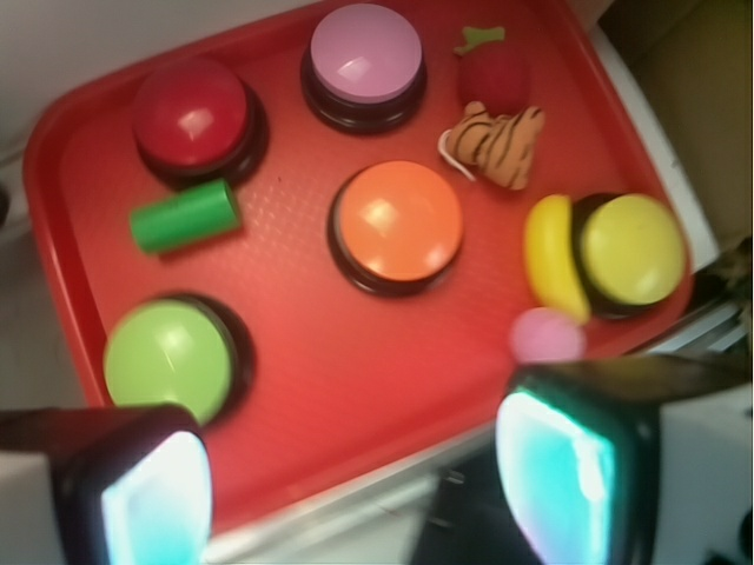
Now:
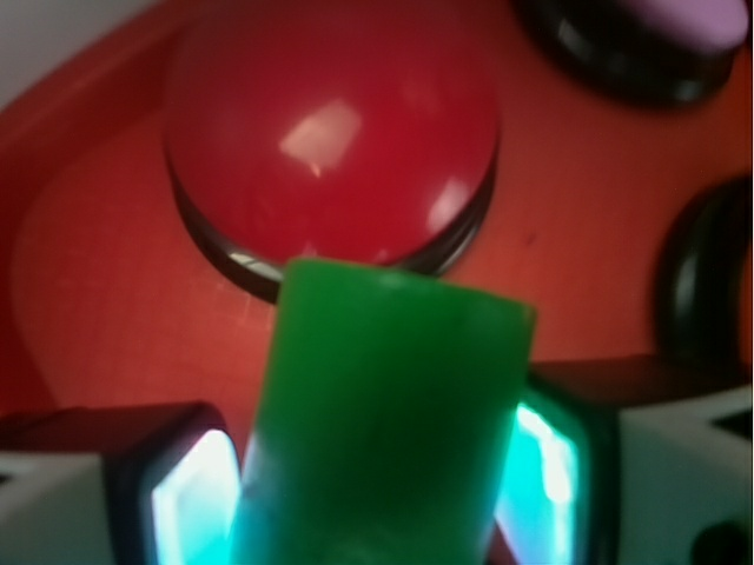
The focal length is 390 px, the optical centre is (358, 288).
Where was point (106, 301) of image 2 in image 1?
[114, 175]
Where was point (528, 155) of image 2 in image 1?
[306, 145]
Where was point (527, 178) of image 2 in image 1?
[303, 154]
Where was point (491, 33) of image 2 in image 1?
[303, 90]
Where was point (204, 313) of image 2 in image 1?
[152, 186]
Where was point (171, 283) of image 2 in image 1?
[142, 172]
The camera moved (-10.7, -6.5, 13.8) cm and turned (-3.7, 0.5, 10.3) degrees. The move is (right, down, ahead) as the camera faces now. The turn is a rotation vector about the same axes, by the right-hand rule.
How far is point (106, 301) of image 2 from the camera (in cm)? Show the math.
Match in image 1: (114, 175)
Lens distortion: too large to triangulate
Depth ≈ 10.8 cm
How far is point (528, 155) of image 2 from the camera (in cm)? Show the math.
Match in image 1: (306, 145)
Lens distortion: small
Without the rotation = (306, 145) rotated by (3.7, -0.5, -10.3) degrees = (273, 128)
Disparity in x = 273 − 528 = -255 px
Pixels from centre = 273 − 358 = -85 px
Depth = (focal length × move right − pixels from centre × move ahead) / disparity = (390 × (-10.7) − (-85) × 13.8) / (-255) = (-4173 − (-1173)) / (-255) = -3000 / (-255) = 11.8 cm
